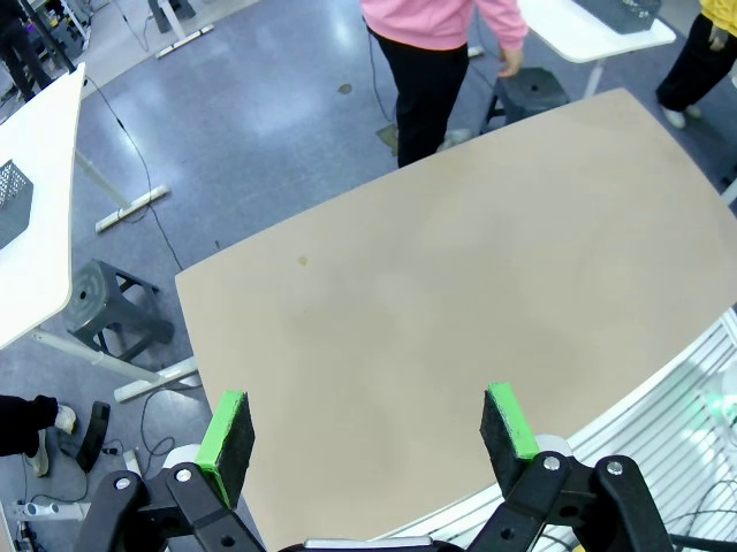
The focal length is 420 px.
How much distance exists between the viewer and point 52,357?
173.8cm

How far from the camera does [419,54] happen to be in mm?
964

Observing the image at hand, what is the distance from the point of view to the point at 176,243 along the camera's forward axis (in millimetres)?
1904

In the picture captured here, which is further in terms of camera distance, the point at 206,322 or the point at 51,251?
the point at 51,251

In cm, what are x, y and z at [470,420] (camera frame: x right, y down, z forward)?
(16.4, 21.8, 63.1)

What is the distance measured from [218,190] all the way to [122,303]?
31.97 inches

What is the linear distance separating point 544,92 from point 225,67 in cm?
205.3

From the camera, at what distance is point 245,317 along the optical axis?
2.439 ft

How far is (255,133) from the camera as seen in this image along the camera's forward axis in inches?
83.58

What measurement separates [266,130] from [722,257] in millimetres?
2110

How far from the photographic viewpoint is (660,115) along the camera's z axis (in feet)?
6.274

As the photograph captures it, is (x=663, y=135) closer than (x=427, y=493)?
No

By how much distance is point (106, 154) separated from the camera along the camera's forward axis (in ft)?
7.437

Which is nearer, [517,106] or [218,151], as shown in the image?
[517,106]

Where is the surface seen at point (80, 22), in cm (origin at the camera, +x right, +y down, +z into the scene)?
(-319.3, -290.6, 315.8)

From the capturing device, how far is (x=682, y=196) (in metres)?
0.742

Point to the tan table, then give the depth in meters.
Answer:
(461, 263), 0.737 meters

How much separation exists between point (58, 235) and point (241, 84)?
1807 millimetres
